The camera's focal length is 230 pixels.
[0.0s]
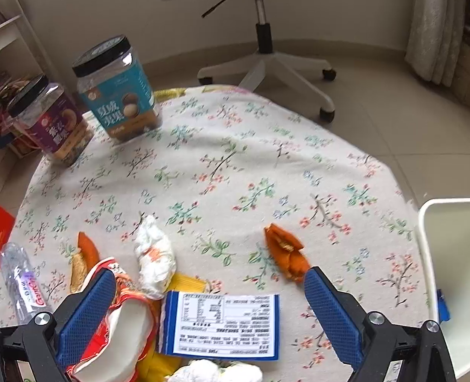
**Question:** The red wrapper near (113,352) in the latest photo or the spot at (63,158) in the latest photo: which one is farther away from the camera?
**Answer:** spot at (63,158) in the latest photo

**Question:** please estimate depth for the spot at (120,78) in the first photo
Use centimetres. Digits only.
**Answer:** 26.3

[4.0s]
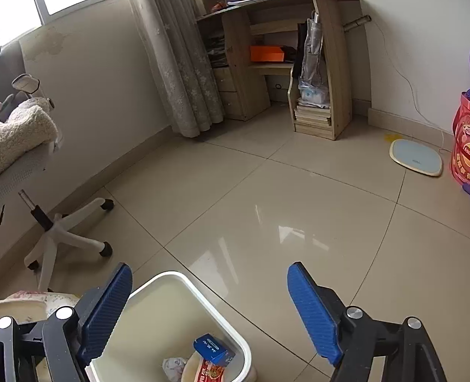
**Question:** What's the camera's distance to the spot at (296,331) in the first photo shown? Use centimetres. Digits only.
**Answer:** 16.9

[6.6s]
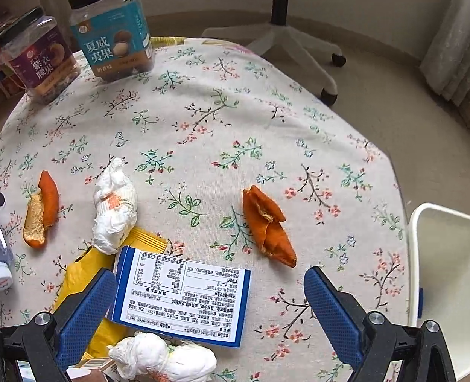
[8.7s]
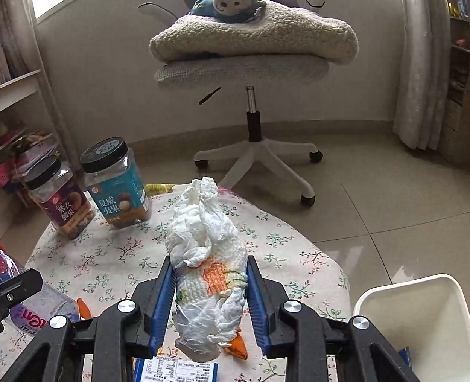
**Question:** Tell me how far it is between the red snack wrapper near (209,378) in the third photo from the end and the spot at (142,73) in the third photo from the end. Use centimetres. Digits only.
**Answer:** 148.6

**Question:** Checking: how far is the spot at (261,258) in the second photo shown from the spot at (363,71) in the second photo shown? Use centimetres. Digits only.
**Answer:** 108.6

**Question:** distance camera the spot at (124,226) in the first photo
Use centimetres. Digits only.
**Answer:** 25.4

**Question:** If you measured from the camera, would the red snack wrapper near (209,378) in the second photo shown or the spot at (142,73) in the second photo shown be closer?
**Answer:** red snack wrapper near (209,378) in the second photo shown

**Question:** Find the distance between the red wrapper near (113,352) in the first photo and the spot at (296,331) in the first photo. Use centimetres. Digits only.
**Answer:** 14.9

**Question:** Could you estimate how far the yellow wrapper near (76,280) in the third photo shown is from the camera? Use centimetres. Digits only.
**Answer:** 14.5

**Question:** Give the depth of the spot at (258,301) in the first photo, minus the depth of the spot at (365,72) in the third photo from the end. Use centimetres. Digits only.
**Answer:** -80.3

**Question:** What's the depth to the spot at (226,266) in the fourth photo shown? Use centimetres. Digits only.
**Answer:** 10.9

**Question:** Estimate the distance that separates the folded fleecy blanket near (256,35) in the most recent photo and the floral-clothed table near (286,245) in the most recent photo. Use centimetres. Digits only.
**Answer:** 45.5

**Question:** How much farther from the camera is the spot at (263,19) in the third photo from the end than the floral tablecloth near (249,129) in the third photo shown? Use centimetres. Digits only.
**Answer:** 89.1

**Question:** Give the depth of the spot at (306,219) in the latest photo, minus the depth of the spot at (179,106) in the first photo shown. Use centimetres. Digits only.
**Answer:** 37.5

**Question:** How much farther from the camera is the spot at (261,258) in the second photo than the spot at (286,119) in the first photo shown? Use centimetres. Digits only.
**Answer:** 28.3

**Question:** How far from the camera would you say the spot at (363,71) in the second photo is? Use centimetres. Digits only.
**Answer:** 98.0

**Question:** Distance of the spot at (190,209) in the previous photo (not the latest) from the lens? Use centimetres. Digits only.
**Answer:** 19.5

